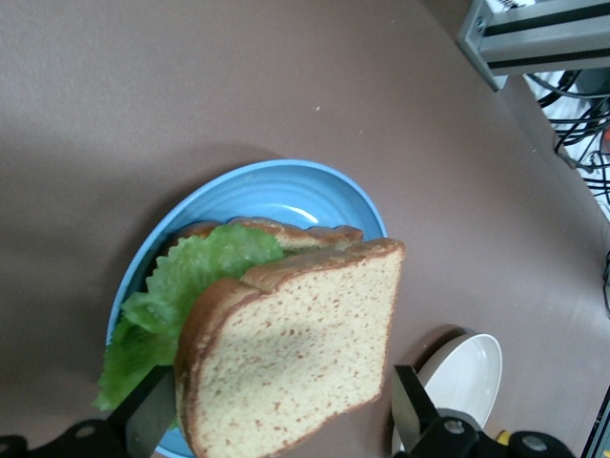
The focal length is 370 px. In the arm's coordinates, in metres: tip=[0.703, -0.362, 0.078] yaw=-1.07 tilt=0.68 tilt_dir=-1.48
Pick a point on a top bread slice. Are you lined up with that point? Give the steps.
Top bread slice: pixel (295, 358)
Where the gripper would land if it went straight down: (278, 366)
Offset right in the image ≈ 0.010 m
Offset up in the image ≈ 0.000 m
Image right, in the arm's axes = (cos(yaw), sin(yaw)) = (cos(-1.07), sin(-1.07)) = (0.480, -0.877)
Image up, in the arm's axes = (-sin(yaw), cos(yaw)) = (0.877, 0.480)
Move = offset right * image right + offset up * image up = 0.010 * (0.480, -0.877) + 0.000 * (0.877, 0.480) = (0.005, -0.009) m
Target = tip + move = (0.703, -0.362) + (0.005, -0.009) = (0.708, -0.371) m
Distance to move = sqrt(0.005^2 + (-0.009)^2) = 0.010 m
Lined up (within 0.02 m)? 0.010 < 0.02, so yes
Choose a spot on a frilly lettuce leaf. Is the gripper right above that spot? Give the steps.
Frilly lettuce leaf: pixel (195, 281)
Where the gripper would land if it went straight down: (278, 366)
Offset right in the image ≈ -0.018 m
Offset up in the image ≈ 0.033 m
Image right, in the arm's axes = (cos(yaw), sin(yaw)) = (cos(-1.07), sin(-1.07)) = (0.480, -0.877)
Image up, in the arm's axes = (-sin(yaw), cos(yaw)) = (0.877, 0.480)
Move = offset right * image right + offset up * image up = -0.018 * (0.480, -0.877) + 0.033 * (0.877, 0.480) = (0.020, 0.032) m
Target = tip + move = (0.703, -0.362) + (0.020, 0.032) = (0.723, -0.330) m
Distance to move = sqrt(0.020^2 + 0.032^2) = 0.038 m
Lined up (within 0.02 m)? 0.038 >= 0.02, so no
